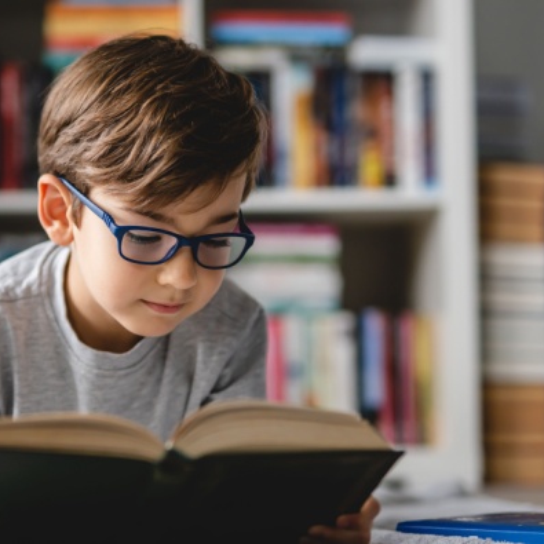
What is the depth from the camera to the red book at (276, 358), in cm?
202.3
